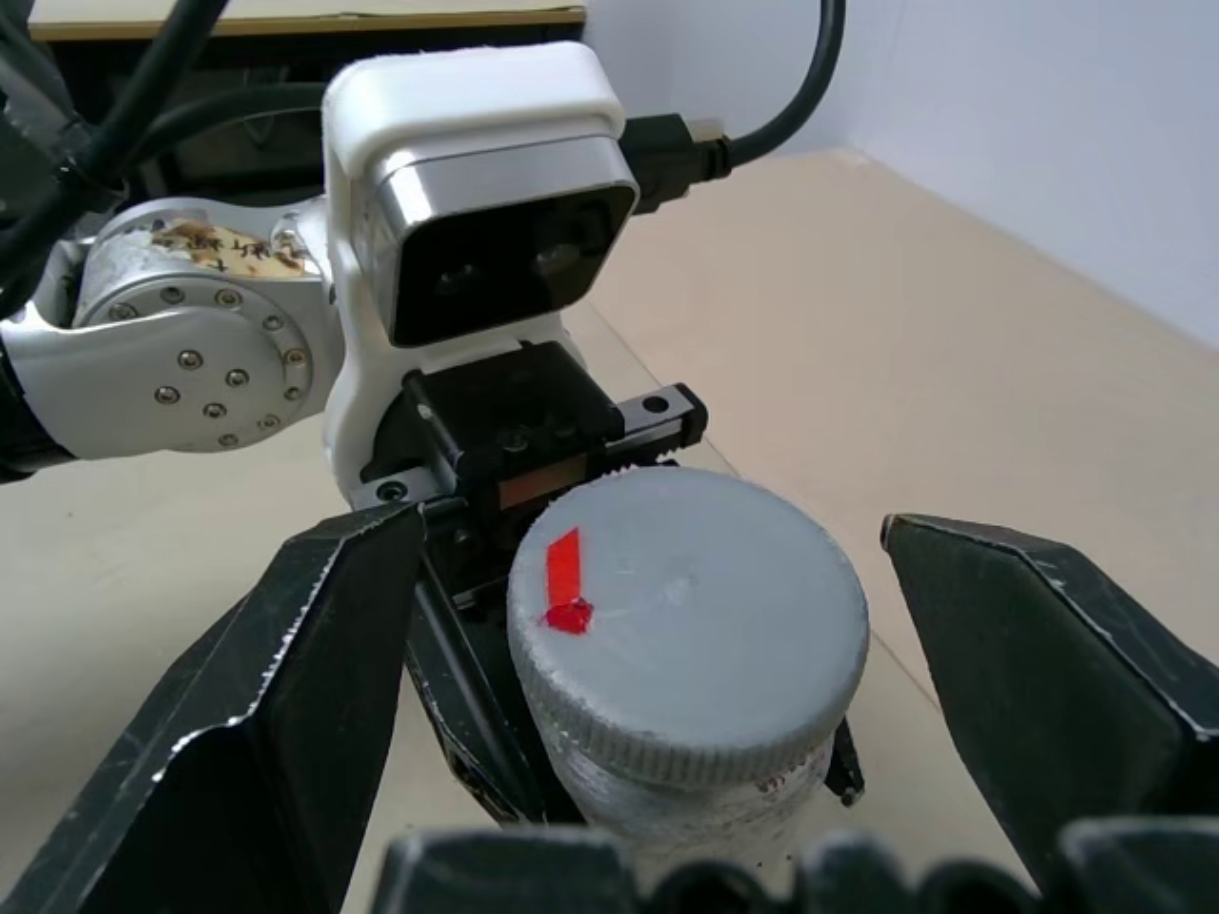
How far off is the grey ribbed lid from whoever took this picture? about 3.6 inches
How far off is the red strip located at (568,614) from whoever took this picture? about 3.8 inches
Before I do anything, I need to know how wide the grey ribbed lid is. about 1.8 inches
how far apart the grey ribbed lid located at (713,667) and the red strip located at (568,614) about 0.8 inches
